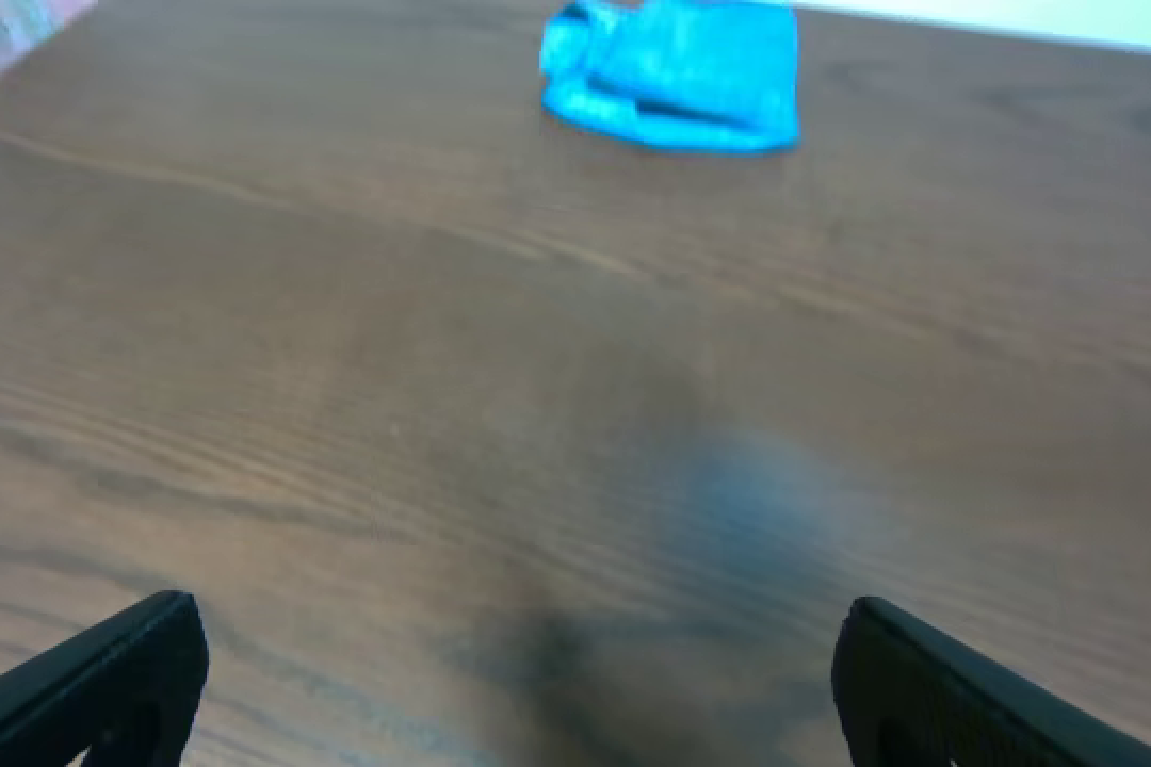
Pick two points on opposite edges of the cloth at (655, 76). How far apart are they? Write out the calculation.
Actual span: about 16.4 cm
Edges: (548, 76), (793, 76)
Apparent span = 793 - 548 = 245 px
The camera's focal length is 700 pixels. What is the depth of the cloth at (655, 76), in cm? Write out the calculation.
Depth = focal length * actual span / apparent span = 700 * 16.4 / 245 = 46.9 cm
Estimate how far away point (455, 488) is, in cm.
31.6
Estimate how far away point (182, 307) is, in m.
0.38
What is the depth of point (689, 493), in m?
0.31
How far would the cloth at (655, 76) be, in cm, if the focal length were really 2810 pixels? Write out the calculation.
Depth = focal length * actual span / apparent span = 2810 * 16.4 / 245 = 188.1 cm
